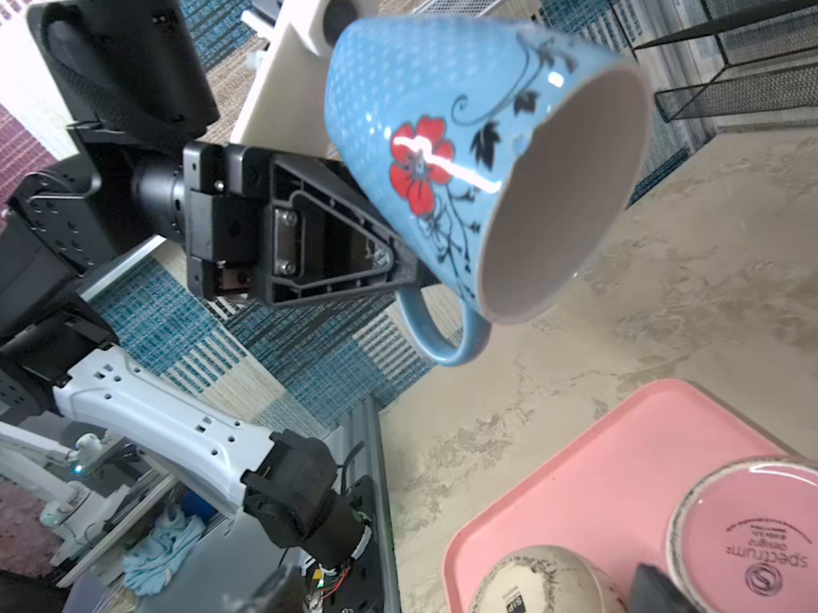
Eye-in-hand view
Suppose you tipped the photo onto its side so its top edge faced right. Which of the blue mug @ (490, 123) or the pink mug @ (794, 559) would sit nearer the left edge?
the pink mug
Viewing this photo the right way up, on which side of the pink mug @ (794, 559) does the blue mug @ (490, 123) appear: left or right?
left
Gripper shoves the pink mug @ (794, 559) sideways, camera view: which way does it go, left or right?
right
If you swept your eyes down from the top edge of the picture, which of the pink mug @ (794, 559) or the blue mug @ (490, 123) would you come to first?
the blue mug
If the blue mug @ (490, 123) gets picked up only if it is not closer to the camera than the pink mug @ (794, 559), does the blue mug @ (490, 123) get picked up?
no
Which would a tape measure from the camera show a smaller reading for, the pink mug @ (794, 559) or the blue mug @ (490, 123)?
the blue mug
